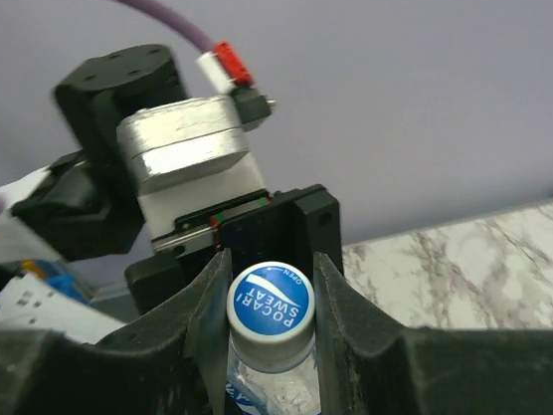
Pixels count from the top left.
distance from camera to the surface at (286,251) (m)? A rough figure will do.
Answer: 0.20 metres
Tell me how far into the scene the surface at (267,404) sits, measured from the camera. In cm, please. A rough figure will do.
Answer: 16 centimetres
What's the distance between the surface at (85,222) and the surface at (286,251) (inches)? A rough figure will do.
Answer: 6 inches
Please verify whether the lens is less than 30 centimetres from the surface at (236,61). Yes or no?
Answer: yes
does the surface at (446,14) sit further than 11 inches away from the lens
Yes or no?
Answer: yes
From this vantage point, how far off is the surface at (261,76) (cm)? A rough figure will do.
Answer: 56 centimetres
